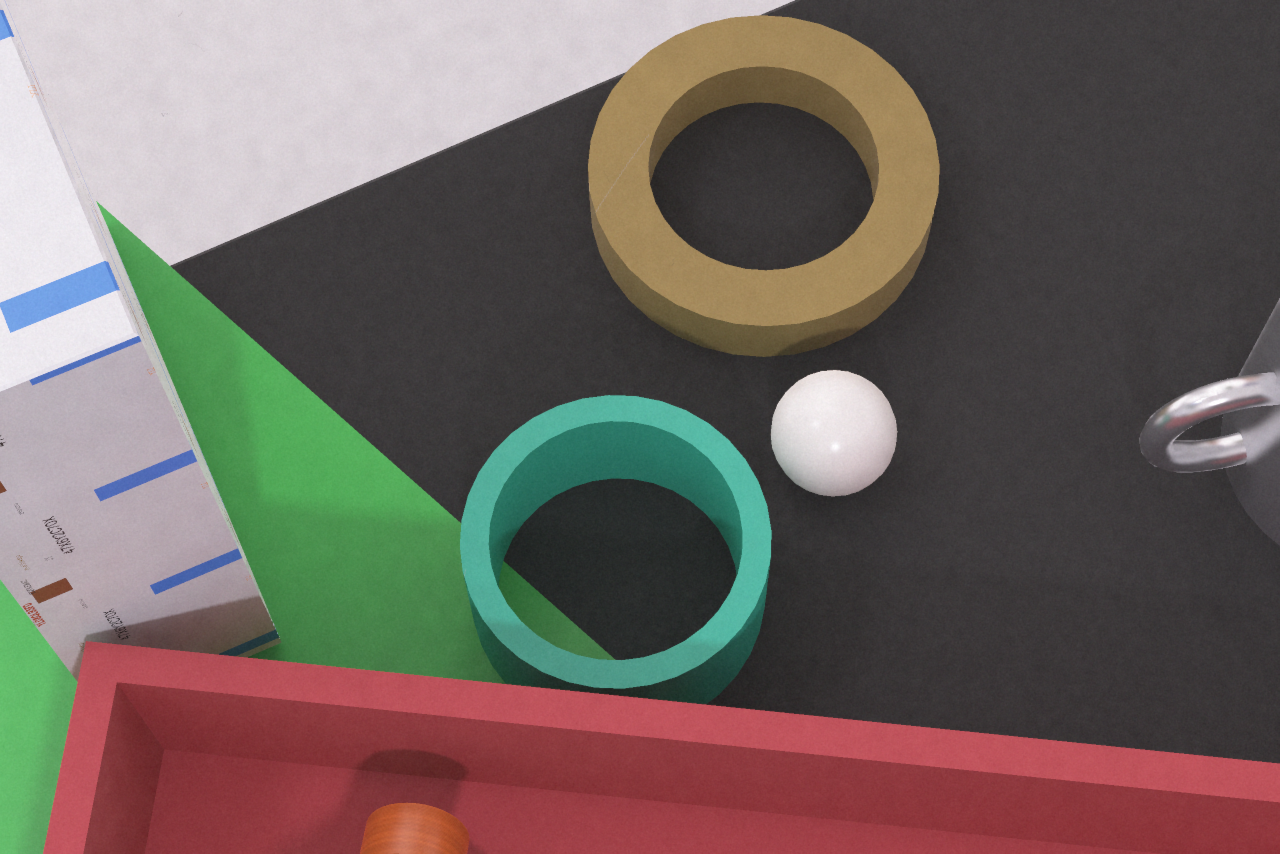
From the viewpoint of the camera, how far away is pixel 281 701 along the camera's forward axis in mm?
698

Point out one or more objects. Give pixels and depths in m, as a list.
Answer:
- mug (1240,431): 0.779 m

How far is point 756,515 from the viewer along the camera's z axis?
0.744m

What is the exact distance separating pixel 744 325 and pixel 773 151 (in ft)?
0.264

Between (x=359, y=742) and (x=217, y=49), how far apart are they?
950 mm

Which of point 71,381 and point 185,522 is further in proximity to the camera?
point 185,522

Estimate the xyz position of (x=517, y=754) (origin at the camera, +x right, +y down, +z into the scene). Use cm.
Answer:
(-3.6, 9.5, 72.4)

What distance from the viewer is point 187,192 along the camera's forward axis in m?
1.559

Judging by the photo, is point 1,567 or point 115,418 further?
point 1,567

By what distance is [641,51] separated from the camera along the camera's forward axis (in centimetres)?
159.6

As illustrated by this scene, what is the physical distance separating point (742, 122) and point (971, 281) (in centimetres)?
9.7

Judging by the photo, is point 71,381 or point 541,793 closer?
point 71,381

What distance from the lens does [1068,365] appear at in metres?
0.815

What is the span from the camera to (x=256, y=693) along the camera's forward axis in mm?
696

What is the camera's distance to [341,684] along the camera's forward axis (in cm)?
69.7

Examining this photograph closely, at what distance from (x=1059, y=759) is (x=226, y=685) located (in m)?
0.233

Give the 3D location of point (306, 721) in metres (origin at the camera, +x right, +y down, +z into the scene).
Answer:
(-0.096, 0.085, 0.715)

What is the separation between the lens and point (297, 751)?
74.9 cm
